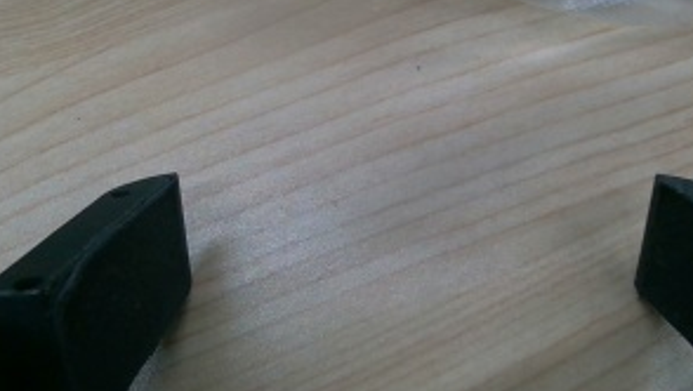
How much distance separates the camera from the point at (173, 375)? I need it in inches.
Around 4.0 in
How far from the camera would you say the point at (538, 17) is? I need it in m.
Around 0.138 m
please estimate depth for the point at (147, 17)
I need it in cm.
Around 13.4 cm
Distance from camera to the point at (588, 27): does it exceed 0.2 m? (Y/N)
N
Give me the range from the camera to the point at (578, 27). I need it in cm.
Around 13.7 cm
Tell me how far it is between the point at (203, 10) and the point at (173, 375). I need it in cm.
Around 9.1 cm
